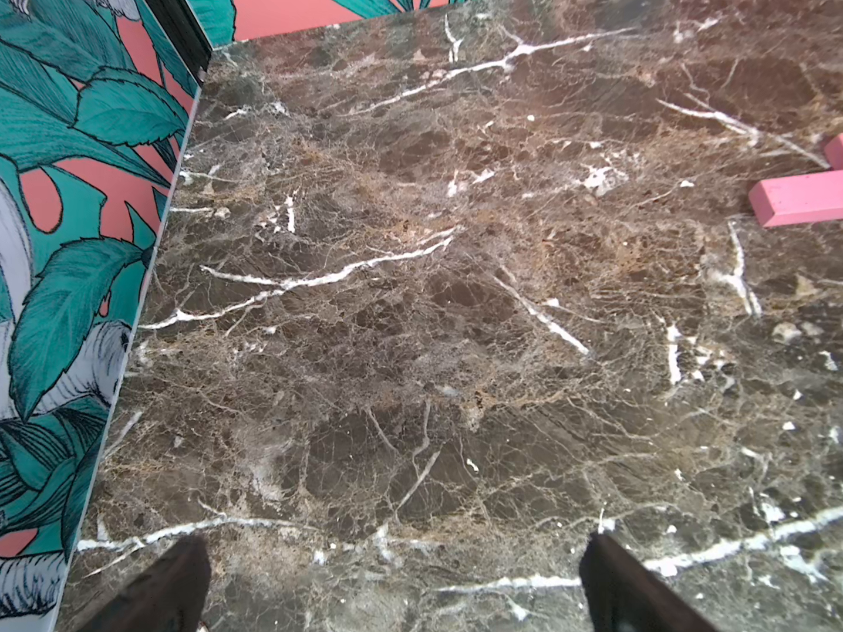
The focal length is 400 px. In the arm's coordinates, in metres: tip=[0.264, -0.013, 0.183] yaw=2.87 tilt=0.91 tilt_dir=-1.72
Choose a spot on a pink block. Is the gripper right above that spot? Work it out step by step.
Pink block: at (834, 194)
Spot straight below the gripper: (434, 536)
Error right in the image ≈ 0.285 m
Error up in the image ≈ 0.200 m
Image right, in the arm's axes = (cos(yaw), sin(yaw)) = (cos(2.87), sin(2.87)) = (-0.963, 0.268)
Image up, in the arm's axes = (-sin(yaw), cos(yaw)) = (-0.268, -0.963)
Move = error right × image right + error up × image up = 0.285 × (-0.963, 0.268) + 0.200 × (-0.268, -0.963) = (-0.328, -0.116) m
Target = tip + move = (0.264, -0.013) + (-0.328, -0.116) = (-0.064, -0.129) m
Length of the move = √((-0.328)² + (-0.116)²) = 0.348 m
Lined up (within 0.02 m)? 0.348 ≥ 0.02, so no
